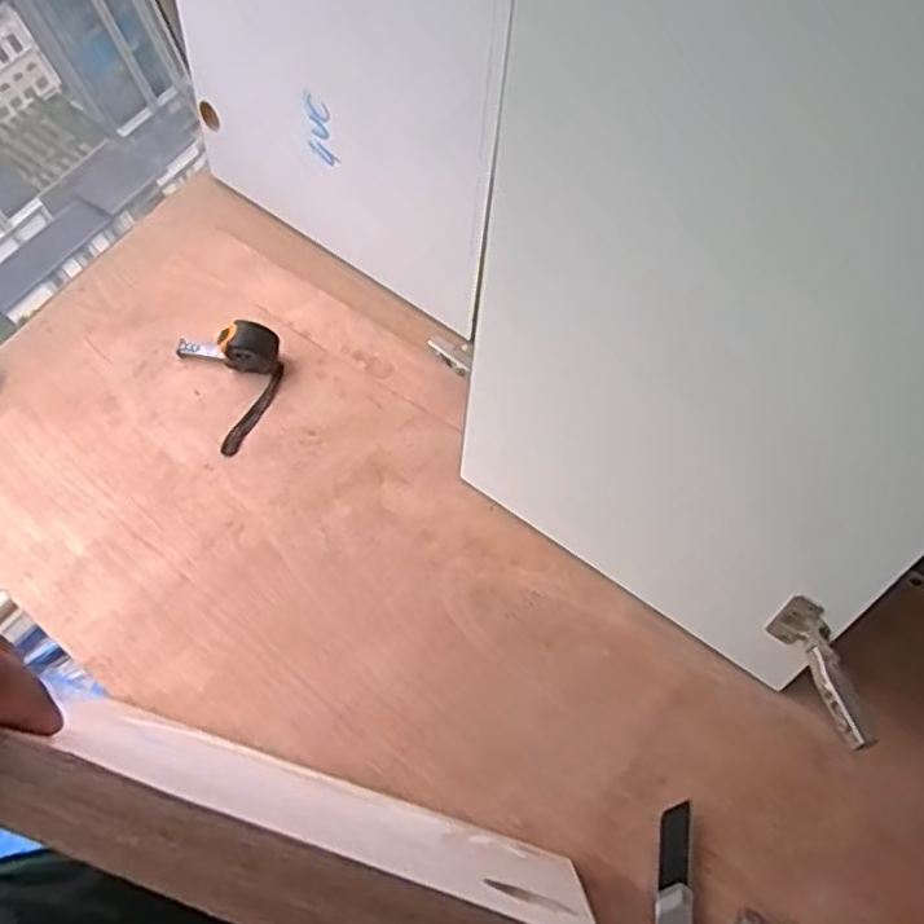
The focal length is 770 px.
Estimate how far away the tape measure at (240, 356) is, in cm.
81.5
